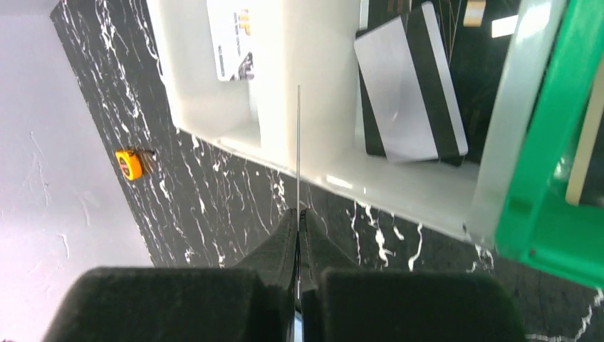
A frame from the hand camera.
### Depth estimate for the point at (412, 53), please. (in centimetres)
Approx. 18.1 centimetres.

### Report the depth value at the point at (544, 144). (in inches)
Approx. 3.8 inches.

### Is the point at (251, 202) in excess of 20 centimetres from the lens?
Yes.

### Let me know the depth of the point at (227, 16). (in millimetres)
Approx. 248 millimetres.

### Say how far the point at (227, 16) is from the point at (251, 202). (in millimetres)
Approx. 207 millimetres.

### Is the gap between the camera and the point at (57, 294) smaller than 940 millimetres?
Yes.

